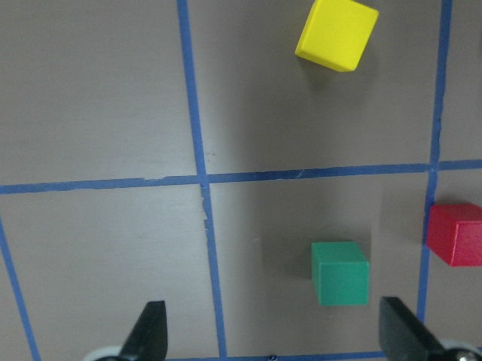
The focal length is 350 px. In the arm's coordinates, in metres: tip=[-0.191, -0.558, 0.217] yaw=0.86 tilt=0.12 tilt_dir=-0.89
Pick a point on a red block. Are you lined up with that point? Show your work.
Red block: pixel (454, 237)
Going straight down, the gripper lands at: (260, 188)
Gap right in the image ≈ 0.185 m
Gap up in the image ≈ -0.040 m
Image right, in the arm's axes = (cos(yaw), sin(yaw)) = (cos(0.86), sin(0.86)) = (0.652, 0.758)
Image up, in the arm's axes = (-sin(yaw), cos(yaw)) = (-0.758, 0.652)
Move = gap right × image right + gap up × image up = 0.185 × (0.652, 0.758) + (-0.040) × (-0.758, 0.652) = (0.151, 0.114) m
Goal = tip + move = (-0.191, -0.558) + (0.151, 0.114) = (-0.040, -0.444) m
Distance to move = √(0.151² + 0.114²) = 0.189 m
Lined up (within 0.02 m)? 0.189 ≥ 0.02, so no
